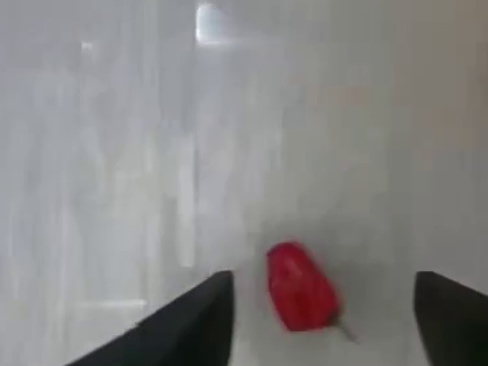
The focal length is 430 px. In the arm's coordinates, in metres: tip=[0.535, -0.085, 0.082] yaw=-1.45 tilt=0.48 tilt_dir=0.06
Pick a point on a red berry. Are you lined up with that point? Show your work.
Red berry: pixel (300, 286)
Spot straight below the gripper: (311, 293)
Error right in the image ≈ -0.004 m
Error up in the image ≈ 0.002 m
Image right, in the arm's axes = (cos(yaw), sin(yaw)) = (cos(-1.45), sin(-1.45)) = (0.121, -0.993)
Image up, in the arm's axes = (-sin(yaw), cos(yaw)) = (0.993, 0.121)
Move = error right · image right + error up · image up = -0.004 · (0.121, -0.993) + 0.002 · (0.993, 0.121) = (0.002, 0.004) m
New position = tip + move = (0.535, -0.085) + (0.002, 0.004) = (0.537, -0.081) m
Distance to move = √(0.002² + 0.004²) = 0.004 m
Lined up (within 0.02 m)? 0.004 < 0.02, so yes
